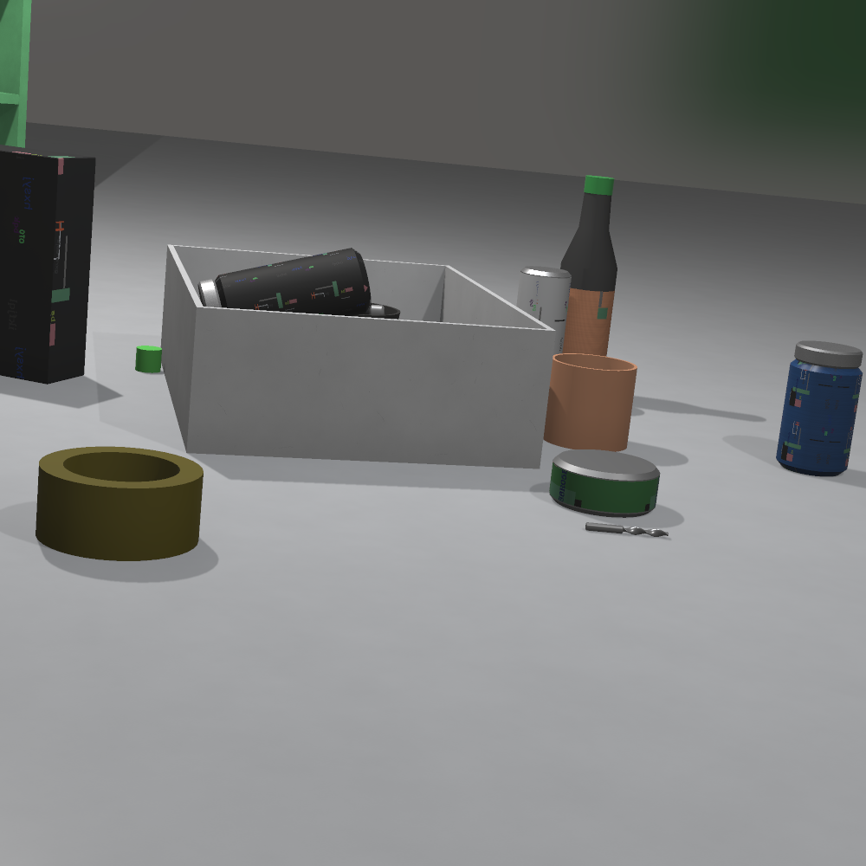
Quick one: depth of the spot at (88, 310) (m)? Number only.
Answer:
1.94
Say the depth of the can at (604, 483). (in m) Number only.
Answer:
1.24
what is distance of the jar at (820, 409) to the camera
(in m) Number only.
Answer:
1.44
